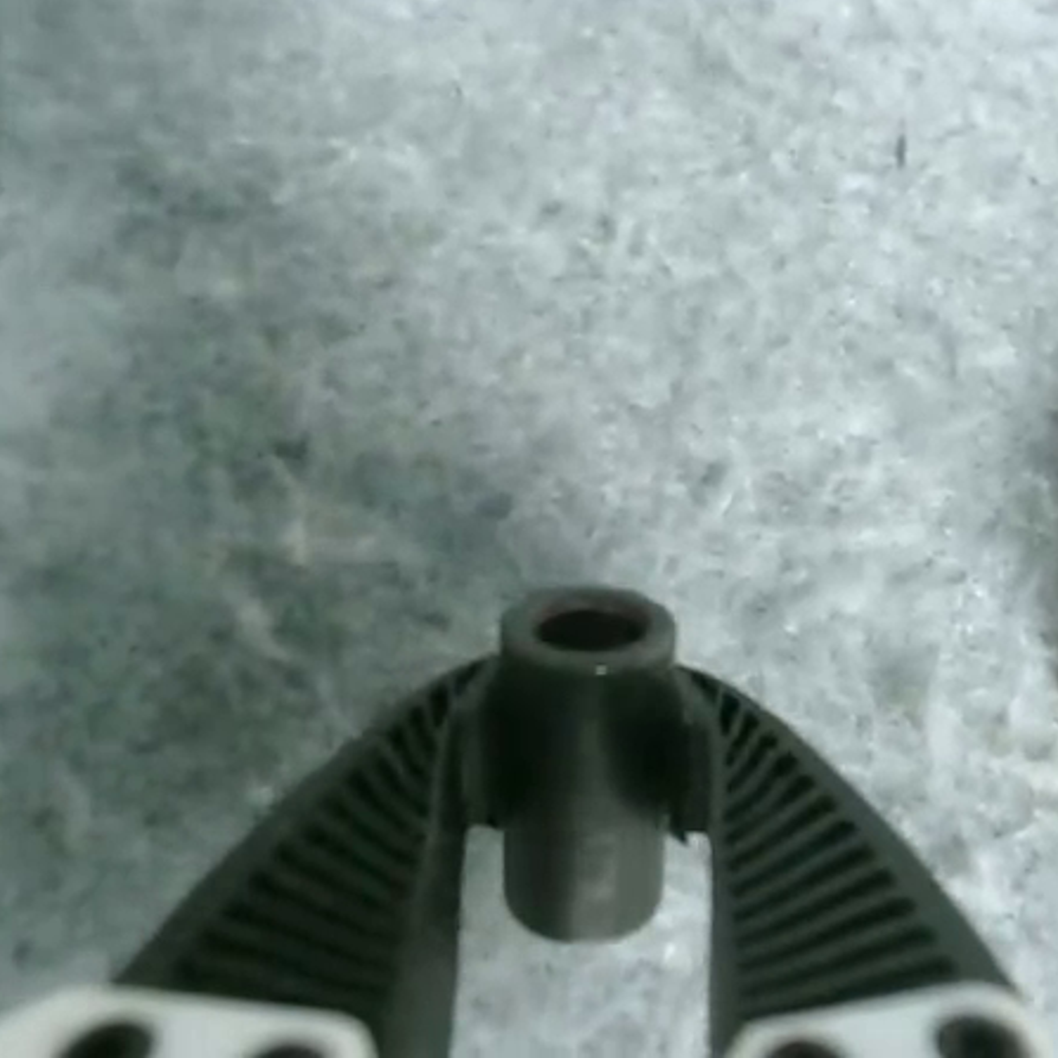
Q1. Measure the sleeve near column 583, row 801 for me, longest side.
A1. Roughly 3.9 cm.

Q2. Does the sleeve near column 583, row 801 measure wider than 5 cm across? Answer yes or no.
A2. No.

